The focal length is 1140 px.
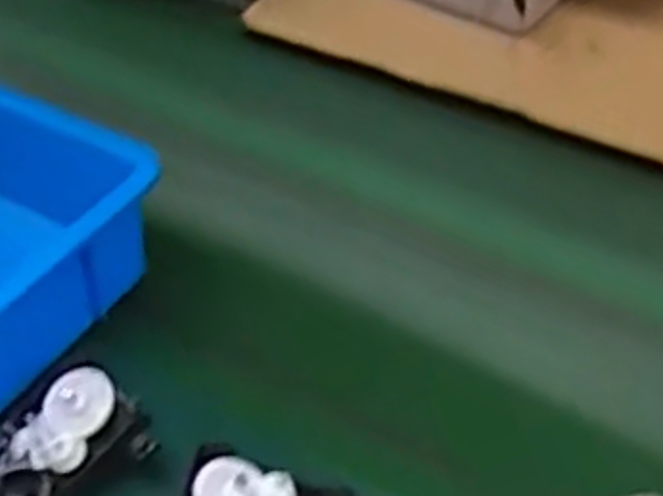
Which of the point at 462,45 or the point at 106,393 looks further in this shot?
the point at 462,45

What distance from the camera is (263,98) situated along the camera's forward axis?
0.999m

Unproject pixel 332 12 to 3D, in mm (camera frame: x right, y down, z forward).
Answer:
(0, -213, 1058)

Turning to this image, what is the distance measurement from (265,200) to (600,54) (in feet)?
1.024

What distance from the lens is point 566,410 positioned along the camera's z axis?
0.762 metres

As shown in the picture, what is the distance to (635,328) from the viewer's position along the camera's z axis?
79.5 centimetres

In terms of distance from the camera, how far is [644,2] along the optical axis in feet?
3.526

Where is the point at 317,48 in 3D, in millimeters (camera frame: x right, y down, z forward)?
(-14, -176, 1030)

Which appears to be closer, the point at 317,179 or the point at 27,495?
the point at 27,495

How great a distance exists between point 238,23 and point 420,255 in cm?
34.1

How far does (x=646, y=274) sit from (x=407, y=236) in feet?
0.553

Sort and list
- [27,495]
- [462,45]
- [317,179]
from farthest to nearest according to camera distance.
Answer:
[462,45], [317,179], [27,495]

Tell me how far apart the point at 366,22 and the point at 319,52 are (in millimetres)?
54

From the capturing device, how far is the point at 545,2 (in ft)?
3.450

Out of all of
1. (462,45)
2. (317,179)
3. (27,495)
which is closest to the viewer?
(27,495)

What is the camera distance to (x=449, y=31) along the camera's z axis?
1016 mm

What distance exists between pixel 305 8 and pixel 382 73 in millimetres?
115

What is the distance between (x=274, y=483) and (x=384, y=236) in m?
0.280

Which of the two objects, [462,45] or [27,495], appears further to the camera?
[462,45]

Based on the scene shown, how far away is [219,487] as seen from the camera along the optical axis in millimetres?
587

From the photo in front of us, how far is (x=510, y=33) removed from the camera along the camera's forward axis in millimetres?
989

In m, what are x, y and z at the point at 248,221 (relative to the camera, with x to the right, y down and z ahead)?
(-0.061, -0.019, 0.838)

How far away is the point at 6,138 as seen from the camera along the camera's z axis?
796 mm
